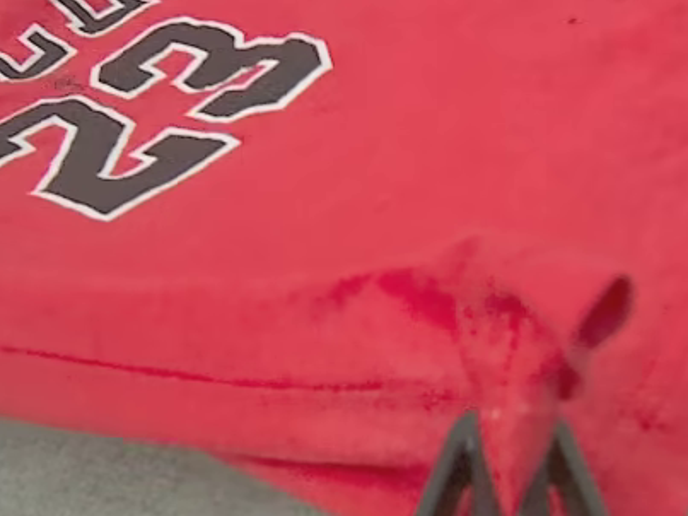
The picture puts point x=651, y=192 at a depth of 20 cm.
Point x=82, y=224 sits 24 cm from the camera.
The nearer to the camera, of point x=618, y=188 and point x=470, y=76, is point x=618, y=188.
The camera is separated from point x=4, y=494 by 20 cm.
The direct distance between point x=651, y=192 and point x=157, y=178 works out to 14 cm.
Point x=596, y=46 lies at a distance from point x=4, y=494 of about 19 cm.
